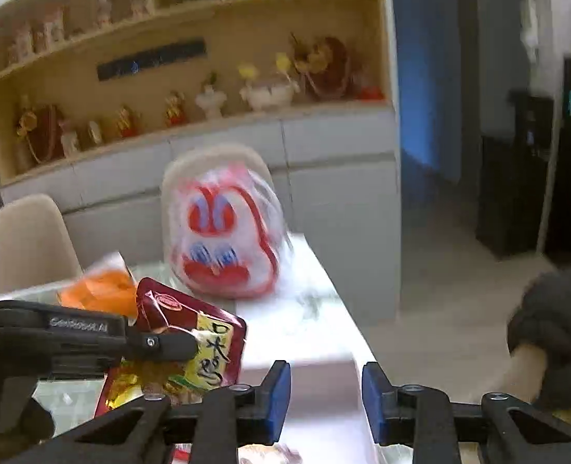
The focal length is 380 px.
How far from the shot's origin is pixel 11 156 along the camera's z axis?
1431mm

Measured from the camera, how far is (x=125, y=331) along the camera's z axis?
0.698 feet

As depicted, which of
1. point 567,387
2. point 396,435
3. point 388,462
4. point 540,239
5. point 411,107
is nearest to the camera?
point 396,435

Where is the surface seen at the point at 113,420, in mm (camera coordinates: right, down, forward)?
(-40, 41, 74)

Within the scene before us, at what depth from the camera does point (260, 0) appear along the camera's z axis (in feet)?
4.22

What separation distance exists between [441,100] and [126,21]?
251.1 cm

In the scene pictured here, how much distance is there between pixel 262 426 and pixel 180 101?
1.65 m

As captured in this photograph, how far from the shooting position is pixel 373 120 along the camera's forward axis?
139.2 cm

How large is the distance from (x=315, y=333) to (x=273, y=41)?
1.35 m

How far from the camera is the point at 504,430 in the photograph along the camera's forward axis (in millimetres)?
62

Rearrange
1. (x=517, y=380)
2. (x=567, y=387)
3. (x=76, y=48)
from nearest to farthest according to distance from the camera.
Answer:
(x=567, y=387) → (x=517, y=380) → (x=76, y=48)

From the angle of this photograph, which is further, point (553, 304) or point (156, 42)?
point (156, 42)

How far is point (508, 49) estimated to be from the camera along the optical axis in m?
2.00

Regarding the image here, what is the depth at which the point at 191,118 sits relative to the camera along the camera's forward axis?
1589mm

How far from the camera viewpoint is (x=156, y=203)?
1.43 metres

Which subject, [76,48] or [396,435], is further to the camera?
[76,48]

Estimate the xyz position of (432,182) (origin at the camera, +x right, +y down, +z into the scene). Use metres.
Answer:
(1.318, -0.475, 3.332)

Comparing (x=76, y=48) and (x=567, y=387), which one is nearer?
(x=567, y=387)

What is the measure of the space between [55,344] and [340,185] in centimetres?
136.1

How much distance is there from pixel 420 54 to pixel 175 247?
275.7 cm

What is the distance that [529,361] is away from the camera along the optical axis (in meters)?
0.52

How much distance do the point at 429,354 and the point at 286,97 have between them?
1.22 metres

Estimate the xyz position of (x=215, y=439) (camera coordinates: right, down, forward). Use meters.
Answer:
(-0.015, 0.040, 0.067)
